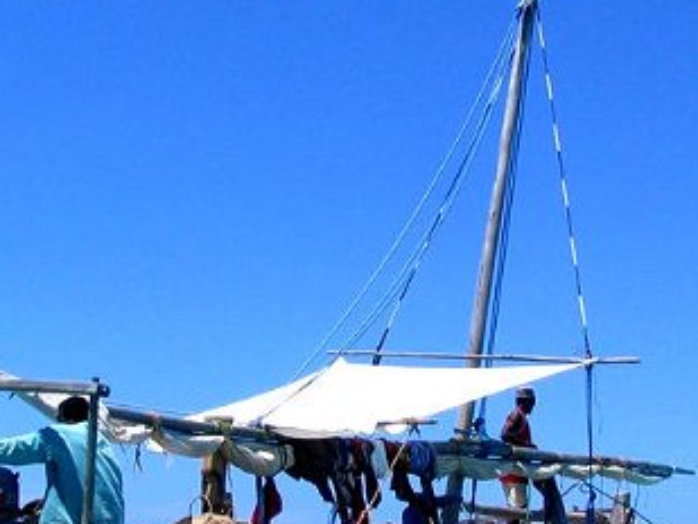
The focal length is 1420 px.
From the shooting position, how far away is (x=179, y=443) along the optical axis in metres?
15.9

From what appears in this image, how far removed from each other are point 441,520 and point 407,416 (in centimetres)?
225

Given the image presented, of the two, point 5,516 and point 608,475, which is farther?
point 608,475

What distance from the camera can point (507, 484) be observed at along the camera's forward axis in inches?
837

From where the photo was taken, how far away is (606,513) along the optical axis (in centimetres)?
2328

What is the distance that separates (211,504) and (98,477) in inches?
76.3

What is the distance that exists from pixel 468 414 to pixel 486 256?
291 cm

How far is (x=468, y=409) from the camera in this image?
20.1 meters

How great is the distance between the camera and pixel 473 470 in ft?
59.6

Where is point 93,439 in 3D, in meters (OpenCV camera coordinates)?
(-2.48, 1.72, 13.78)

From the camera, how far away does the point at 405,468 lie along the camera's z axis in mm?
17592

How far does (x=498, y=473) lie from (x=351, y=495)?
2061 millimetres

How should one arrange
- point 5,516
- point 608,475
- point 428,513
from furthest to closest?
point 608,475 → point 428,513 → point 5,516

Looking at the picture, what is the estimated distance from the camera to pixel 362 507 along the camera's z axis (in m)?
17.7

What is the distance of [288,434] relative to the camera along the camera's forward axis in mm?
16682

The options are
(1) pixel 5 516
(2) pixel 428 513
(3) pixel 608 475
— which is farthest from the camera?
(3) pixel 608 475

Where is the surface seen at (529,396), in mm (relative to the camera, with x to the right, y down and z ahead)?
(2473, 1841, 19389)

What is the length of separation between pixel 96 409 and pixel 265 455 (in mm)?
3406

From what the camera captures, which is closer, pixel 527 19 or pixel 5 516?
pixel 5 516

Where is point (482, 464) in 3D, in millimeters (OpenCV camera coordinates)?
(1711, 2597, 18174)

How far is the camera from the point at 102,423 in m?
15.3

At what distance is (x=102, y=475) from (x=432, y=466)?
4.67m
